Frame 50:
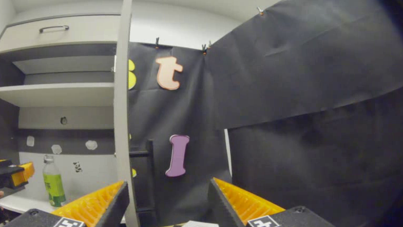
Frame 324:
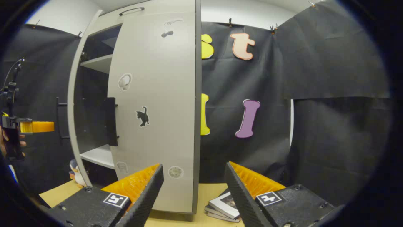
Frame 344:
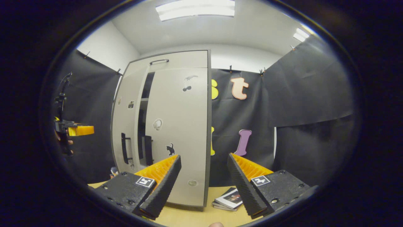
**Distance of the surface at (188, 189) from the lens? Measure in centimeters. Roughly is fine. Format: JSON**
{"answer_cm": 33}

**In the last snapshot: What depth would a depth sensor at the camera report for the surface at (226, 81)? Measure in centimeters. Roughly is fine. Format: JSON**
{"answer_cm": 100}

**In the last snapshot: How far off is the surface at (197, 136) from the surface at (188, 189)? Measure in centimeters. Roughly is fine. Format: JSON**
{"answer_cm": 29}

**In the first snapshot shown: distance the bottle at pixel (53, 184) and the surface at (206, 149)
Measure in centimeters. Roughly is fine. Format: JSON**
{"answer_cm": 90}

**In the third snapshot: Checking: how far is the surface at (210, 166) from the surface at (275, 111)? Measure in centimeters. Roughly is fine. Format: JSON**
{"answer_cm": 85}

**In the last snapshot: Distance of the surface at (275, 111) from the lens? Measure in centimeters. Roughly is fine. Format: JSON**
{"answer_cm": 75}

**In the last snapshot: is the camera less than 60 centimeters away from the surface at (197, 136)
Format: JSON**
{"answer": true}

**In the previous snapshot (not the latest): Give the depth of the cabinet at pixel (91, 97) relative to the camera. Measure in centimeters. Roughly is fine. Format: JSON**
{"answer_cm": 46}

